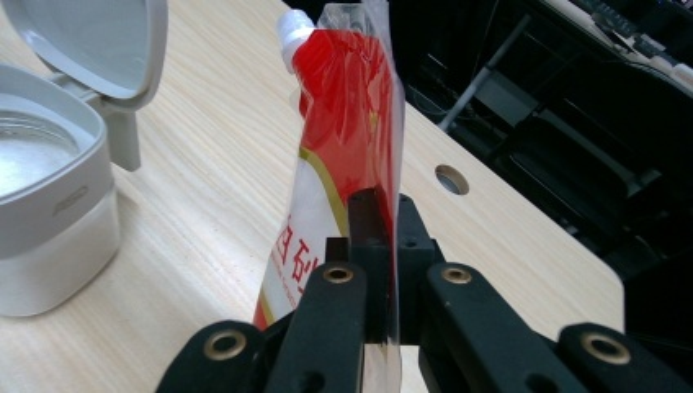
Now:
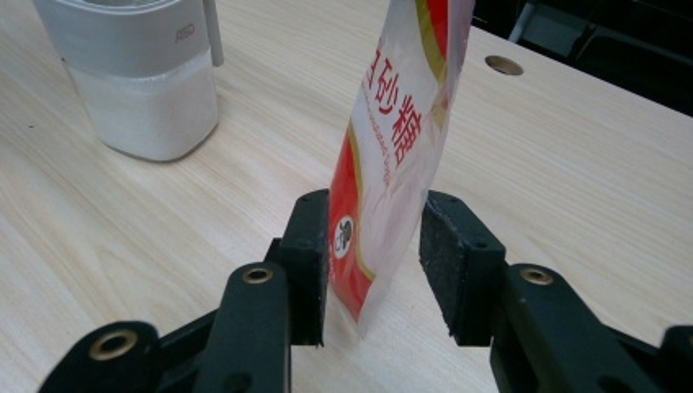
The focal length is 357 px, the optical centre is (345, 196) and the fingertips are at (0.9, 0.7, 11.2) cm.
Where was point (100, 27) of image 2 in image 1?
out of view
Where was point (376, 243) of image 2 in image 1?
out of view
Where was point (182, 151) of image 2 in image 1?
[55, 302]
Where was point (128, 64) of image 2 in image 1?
out of view
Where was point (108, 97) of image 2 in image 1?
out of view
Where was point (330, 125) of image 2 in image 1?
[254, 255]
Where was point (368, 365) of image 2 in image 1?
out of view
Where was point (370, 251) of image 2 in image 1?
out of view
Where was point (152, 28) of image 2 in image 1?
[25, 212]
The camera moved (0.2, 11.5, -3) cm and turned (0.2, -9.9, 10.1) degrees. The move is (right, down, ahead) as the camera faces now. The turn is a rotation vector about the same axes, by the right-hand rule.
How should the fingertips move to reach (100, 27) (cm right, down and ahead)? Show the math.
In image 1: out of view, so can't triangulate
Estimated depth ≈ 17.4 cm
Right of the camera ≈ -12.1 cm
Down from the camera ≈ -8.3 cm
From the fingertips = (right, down, depth) − fingertips = (-12.1, -8.3, 17.4) − (0.9, 0.7, 11.2) = (-13.0, -9.0, 6.2) cm
Would the fingertips close on that exact spot? no
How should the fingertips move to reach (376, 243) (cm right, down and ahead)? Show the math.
In image 1: out of view, so can't triangulate
Estimated depth ≈ 13.2 cm
Right of the camera = (x − centre x) × depth / focal length = (376 − 345) × 13.2 / 357 = 1.1 cm
Down from the camera = (y − centre y) × depth / focal length = (243 − 196) × 13.2 / 357 = 1.7 cm
From the fingertips = (right, down, depth) − fingertips = (1.1, 1.7, 13.2) − (0.9, 0.7, 11.2) = (0.2, 1.0, 2.0) cm
Would the fingertips close on that exact spot? no
